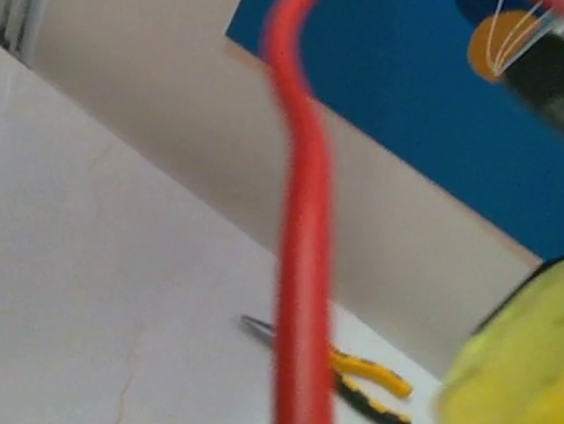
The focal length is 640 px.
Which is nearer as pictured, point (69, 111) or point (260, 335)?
point (260, 335)

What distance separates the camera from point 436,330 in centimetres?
66.0

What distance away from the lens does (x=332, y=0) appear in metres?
0.581

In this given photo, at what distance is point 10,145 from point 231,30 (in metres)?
0.237

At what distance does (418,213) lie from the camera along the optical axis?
0.622 m

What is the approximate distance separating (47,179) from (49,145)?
4.8 cm

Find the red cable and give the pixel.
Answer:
(299, 299)

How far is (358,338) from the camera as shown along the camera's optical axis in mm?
590

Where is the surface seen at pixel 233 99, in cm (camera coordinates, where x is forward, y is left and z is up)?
(65.8, 5.1, 11.4)

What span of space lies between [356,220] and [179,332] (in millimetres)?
234

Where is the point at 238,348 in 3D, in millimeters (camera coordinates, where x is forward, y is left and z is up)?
(514, 36, -111)

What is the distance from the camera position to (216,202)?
2.333 ft

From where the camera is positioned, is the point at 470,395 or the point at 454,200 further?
the point at 454,200

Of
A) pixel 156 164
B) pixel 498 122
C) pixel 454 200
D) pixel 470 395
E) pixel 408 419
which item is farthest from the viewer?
pixel 156 164

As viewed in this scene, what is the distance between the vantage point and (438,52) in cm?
56.2

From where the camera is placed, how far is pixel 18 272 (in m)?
0.468

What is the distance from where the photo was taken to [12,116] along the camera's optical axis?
1.950 ft

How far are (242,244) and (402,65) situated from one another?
8.63 inches
